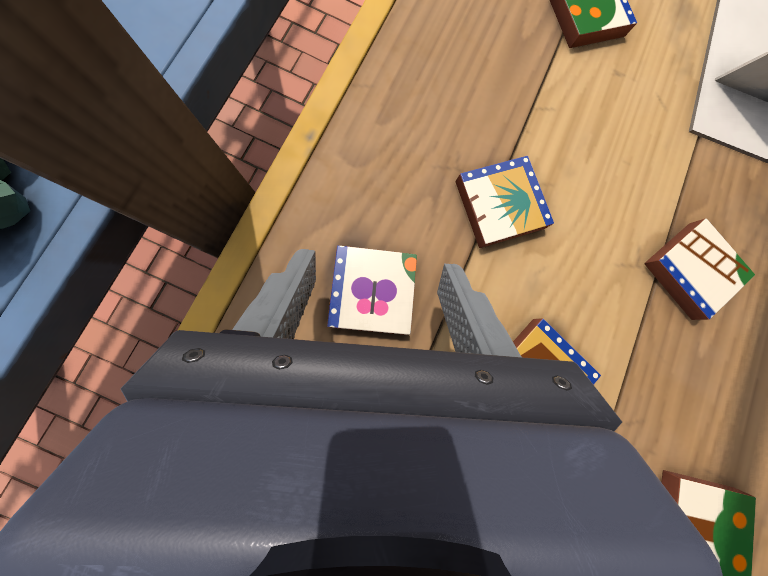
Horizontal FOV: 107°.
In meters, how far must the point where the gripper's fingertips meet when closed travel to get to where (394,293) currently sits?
0.031

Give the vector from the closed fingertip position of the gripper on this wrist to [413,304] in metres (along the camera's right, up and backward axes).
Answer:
(0.024, -0.021, -0.039)

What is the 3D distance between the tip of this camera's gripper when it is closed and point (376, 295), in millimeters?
29

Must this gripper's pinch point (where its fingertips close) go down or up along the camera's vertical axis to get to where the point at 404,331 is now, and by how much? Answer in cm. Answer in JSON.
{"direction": "down", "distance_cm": 3.8}

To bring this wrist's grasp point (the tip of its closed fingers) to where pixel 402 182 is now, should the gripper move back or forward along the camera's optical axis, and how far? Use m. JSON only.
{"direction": "forward", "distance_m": 0.050}

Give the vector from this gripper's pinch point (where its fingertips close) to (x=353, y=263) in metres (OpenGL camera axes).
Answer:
(-0.018, 0.007, -0.027)

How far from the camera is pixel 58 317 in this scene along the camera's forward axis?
0.639 feet

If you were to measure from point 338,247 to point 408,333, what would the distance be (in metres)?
0.074

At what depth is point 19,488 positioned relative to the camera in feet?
2.848

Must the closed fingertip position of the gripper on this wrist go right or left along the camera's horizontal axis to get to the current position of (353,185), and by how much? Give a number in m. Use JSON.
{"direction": "left", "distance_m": 0.020}

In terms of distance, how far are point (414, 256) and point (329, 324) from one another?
2.86 inches

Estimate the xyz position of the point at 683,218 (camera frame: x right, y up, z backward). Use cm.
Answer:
(23.9, 5.5, -22.8)

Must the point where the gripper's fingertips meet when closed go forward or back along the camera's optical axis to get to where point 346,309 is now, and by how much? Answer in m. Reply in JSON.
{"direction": "forward", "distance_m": 0.023}

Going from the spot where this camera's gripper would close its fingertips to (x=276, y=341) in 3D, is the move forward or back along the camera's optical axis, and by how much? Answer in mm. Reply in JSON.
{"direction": "back", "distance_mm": 89}

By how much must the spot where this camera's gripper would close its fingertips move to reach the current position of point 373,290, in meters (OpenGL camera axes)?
(-0.004, -0.011, -0.026)

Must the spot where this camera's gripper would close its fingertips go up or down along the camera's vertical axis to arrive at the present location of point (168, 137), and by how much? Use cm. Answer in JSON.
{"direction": "up", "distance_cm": 6.2}

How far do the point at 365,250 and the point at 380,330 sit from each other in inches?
2.14

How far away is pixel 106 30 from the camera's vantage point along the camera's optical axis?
0.316 ft

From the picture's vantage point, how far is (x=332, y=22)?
115.9cm

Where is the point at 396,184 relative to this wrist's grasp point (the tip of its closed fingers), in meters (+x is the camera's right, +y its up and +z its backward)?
(0.012, 0.068, -0.050)
